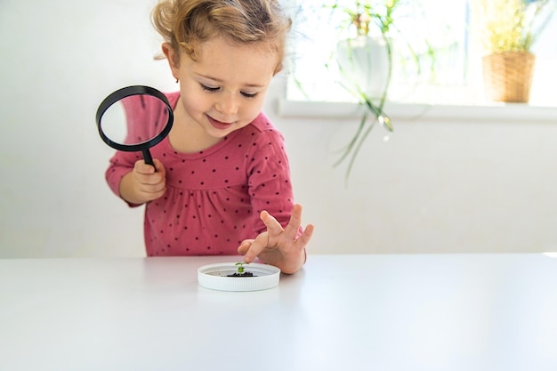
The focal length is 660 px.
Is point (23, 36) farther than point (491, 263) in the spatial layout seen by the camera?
Yes

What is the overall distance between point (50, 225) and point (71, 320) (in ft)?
3.31

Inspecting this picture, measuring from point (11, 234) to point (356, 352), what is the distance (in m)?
1.26

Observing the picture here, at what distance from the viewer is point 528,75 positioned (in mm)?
1939

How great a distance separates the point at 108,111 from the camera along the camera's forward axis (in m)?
1.03

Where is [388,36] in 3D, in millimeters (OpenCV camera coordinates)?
(306, -413, 1827)

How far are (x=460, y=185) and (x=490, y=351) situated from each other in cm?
135

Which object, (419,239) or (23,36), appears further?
(419,239)

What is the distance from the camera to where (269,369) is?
0.56 metres

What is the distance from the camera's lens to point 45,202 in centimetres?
165

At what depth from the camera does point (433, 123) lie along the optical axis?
188 cm

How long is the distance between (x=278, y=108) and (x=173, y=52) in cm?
62

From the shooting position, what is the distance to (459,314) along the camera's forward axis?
2.51 feet

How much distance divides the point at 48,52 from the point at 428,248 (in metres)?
1.17

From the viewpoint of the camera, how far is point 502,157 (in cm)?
194

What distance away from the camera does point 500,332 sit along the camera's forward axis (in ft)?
2.26

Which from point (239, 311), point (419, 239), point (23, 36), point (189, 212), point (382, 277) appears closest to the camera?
point (239, 311)

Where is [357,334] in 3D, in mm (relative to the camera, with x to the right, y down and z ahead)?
(80, 152, 670)

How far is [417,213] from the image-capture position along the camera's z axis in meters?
1.90

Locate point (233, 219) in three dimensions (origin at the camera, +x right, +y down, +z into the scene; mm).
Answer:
(-91, 69, 1332)

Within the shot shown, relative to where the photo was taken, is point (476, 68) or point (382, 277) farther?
point (476, 68)

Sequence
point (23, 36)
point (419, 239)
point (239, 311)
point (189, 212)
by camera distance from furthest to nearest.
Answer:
point (419, 239) > point (23, 36) > point (189, 212) > point (239, 311)

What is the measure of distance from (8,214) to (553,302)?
1.29m
